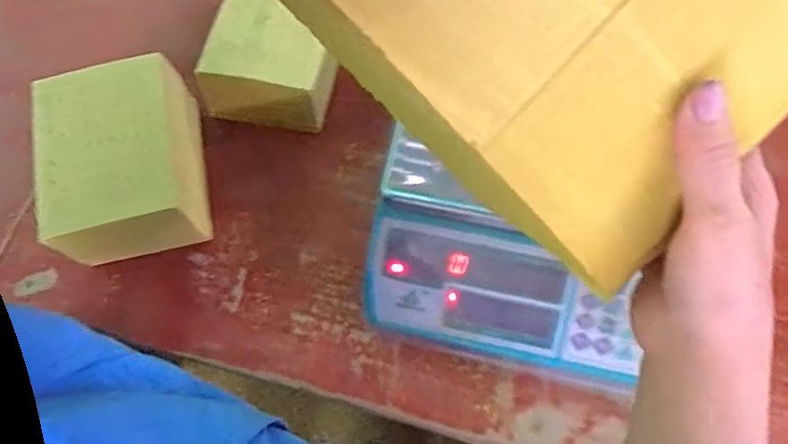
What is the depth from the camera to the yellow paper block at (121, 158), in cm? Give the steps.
Edge pixels: (121, 60), (121, 260)
Real size across the line of sight: about 18.6 cm
Size in pixels = 260 - 60 = 200 px
Focal length: about 620 px
Depth = focal length * real size / size in pixels = 620 * 18.6 / 200 = 57.7 cm
